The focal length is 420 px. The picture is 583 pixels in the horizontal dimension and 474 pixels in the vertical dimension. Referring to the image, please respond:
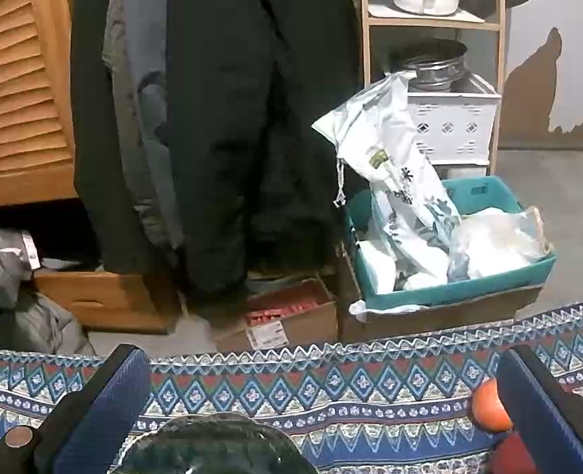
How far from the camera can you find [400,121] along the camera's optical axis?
0.698 m

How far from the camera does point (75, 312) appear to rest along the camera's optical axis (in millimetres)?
973

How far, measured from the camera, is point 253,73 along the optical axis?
569mm

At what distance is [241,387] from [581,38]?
1.867 metres

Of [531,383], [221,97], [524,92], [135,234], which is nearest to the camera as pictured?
[531,383]

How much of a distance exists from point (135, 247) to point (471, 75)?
0.806 metres

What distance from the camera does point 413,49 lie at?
911 mm

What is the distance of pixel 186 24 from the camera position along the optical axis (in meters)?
0.511

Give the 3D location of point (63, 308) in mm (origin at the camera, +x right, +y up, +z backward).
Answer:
(-595, -188, -964)

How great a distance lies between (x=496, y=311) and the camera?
26.58 inches

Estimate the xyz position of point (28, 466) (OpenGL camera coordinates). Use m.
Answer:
(-0.052, -0.045, -0.061)

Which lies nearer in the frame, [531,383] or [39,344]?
[531,383]

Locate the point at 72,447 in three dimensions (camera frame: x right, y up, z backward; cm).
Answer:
(-4.6, -4.4, -7.1)

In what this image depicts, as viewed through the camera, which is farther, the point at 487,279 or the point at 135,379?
the point at 487,279

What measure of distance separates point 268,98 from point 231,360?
0.395 m

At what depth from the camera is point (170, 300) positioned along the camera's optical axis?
1.022 meters

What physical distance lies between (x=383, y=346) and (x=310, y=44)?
45.9 cm

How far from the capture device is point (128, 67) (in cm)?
54.4

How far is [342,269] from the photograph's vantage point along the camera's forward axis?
815mm

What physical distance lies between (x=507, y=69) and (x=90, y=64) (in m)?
1.561

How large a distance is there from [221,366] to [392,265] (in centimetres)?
34.8

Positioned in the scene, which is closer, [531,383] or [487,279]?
[531,383]

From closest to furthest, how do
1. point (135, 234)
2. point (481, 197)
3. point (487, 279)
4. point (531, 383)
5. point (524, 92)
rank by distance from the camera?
point (531, 383) → point (487, 279) → point (135, 234) → point (481, 197) → point (524, 92)
